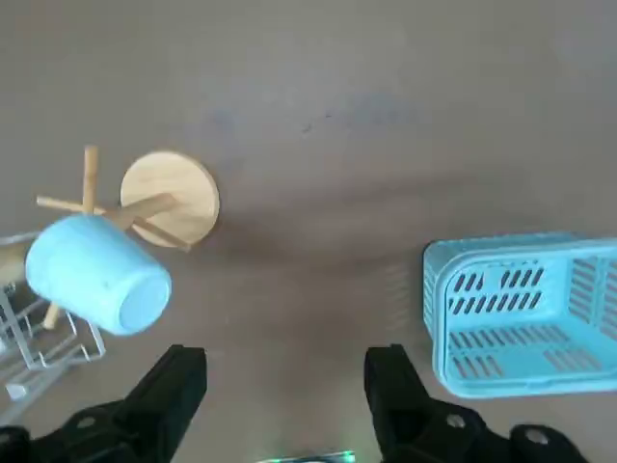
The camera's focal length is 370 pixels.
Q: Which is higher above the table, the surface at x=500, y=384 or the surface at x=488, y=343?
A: surface at x=500, y=384
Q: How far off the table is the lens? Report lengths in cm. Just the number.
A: 56.9
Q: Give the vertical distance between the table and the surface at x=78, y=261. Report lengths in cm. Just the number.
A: 31.9
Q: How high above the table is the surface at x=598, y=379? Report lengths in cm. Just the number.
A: 14.8
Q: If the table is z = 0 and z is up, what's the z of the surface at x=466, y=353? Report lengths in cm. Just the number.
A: 7.1
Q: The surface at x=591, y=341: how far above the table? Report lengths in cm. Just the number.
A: 8.5
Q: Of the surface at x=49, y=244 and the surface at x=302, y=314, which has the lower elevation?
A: surface at x=302, y=314
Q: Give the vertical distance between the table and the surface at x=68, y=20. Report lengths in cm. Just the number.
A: 0.0
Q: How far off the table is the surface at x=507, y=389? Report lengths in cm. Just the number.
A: 15.4
